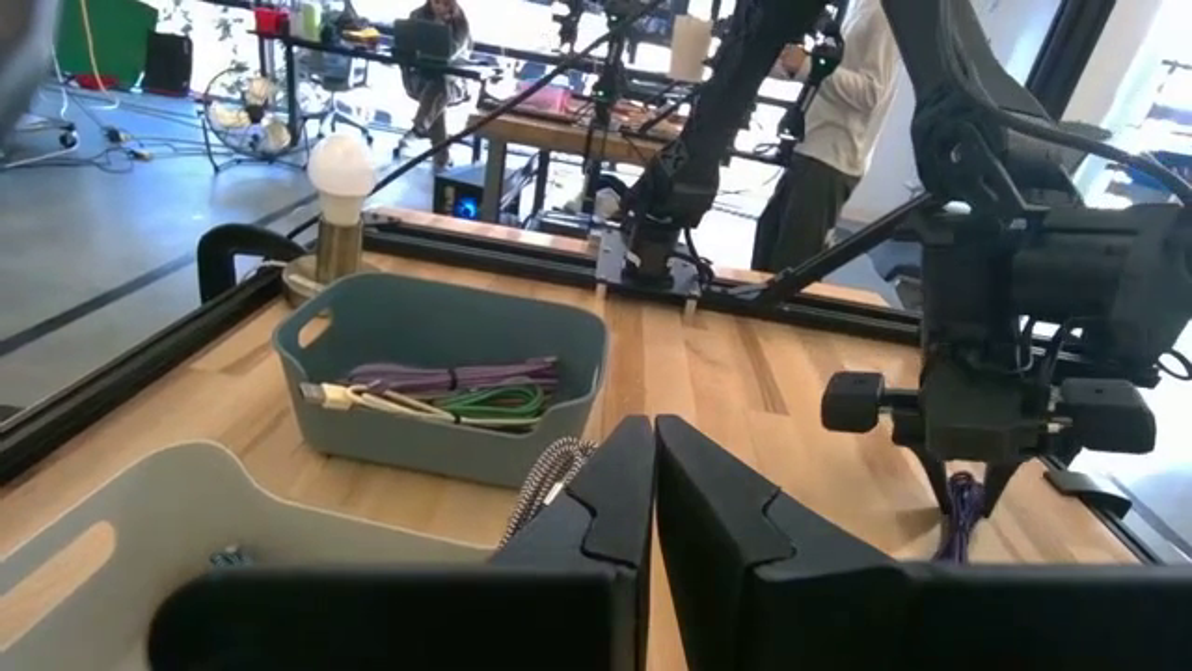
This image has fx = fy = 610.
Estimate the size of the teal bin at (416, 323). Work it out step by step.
True size ≈ 19.8 cm
Edges: (275, 348), (591, 406)
Apparent size = √((591 − 275)² + (406 − 348)²) = 321 px
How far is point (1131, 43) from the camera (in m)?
3.571
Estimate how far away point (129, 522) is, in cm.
25.0
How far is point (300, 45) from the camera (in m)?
3.576
